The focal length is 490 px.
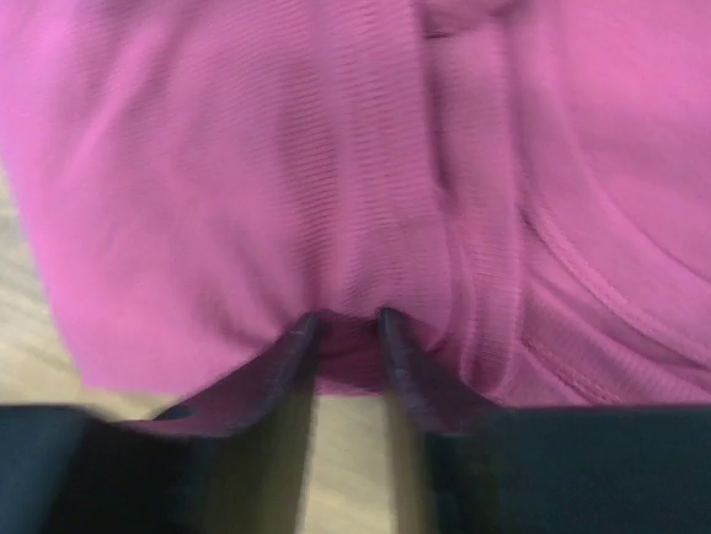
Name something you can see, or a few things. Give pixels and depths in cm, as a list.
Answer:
- maroon cloth (340, 147): 13.0 cm

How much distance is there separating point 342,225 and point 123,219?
0.079 meters

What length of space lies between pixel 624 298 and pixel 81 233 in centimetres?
17.1

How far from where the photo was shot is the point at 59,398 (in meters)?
0.235

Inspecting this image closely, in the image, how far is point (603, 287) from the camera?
0.124 metres

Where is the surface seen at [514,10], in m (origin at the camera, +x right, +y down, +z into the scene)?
(0.039, -0.062, 0.116)

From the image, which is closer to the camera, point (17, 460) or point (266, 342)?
point (17, 460)

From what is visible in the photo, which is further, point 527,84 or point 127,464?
point 527,84

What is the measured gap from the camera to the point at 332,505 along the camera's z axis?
18.4 cm

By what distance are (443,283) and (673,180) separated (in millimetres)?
61

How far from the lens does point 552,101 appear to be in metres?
0.118

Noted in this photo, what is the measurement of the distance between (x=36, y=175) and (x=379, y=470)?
0.511ft

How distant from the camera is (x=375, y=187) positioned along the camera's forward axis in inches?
5.07

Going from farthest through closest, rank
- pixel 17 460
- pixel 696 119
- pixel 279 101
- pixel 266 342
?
pixel 266 342
pixel 279 101
pixel 696 119
pixel 17 460

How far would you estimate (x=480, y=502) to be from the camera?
1.55 inches

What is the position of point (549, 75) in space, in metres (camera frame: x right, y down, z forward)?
(0.047, -0.047, 0.116)

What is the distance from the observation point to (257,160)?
14.1cm

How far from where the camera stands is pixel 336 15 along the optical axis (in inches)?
4.69
